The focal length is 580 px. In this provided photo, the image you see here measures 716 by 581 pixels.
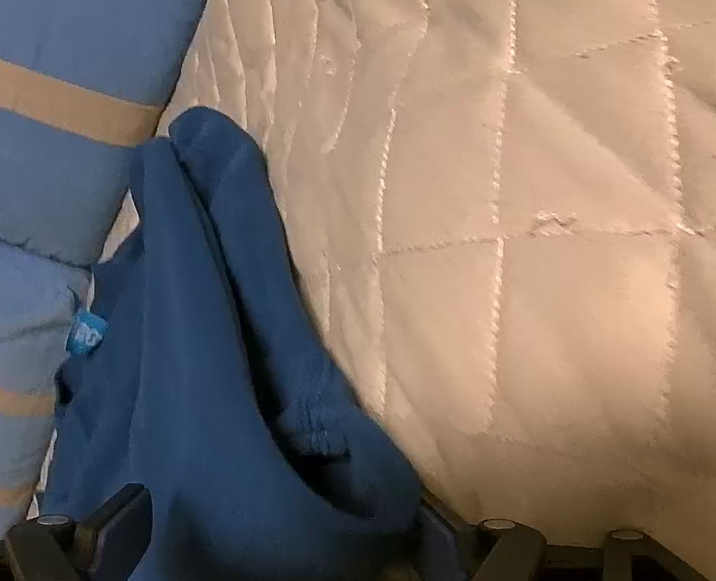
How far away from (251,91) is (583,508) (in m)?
0.28

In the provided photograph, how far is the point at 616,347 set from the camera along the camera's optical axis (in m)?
0.12

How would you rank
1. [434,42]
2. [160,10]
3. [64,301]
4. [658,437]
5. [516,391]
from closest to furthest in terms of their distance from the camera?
[658,437], [516,391], [434,42], [160,10], [64,301]

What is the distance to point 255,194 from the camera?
0.26 metres

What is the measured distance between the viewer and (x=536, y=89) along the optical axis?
0.15m

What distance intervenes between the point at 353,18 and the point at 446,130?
9.1 cm

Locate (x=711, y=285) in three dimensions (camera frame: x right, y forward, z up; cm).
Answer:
(7.0, 10.4, 0.3)

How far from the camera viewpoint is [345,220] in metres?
0.21

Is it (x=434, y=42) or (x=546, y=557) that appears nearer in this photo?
(x=546, y=557)

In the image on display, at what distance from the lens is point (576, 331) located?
5.02 inches

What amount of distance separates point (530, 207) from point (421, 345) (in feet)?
0.16

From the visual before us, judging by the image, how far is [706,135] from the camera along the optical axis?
0.11m

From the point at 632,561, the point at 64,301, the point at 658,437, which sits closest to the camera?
the point at 632,561

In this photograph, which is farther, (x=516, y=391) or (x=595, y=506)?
(x=516, y=391)

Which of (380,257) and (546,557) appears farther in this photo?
(380,257)

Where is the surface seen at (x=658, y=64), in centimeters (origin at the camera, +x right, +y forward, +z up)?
(7.0, 11.8, 5.3)

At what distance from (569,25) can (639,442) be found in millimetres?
104

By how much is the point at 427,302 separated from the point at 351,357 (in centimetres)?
3.7

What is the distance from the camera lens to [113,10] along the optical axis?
0.40 meters

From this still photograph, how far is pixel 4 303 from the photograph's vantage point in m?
0.54

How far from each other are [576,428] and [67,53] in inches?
17.85

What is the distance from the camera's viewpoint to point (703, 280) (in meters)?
0.10

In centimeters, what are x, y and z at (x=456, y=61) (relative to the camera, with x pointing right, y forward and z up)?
(3.2, 17.4, 7.1)
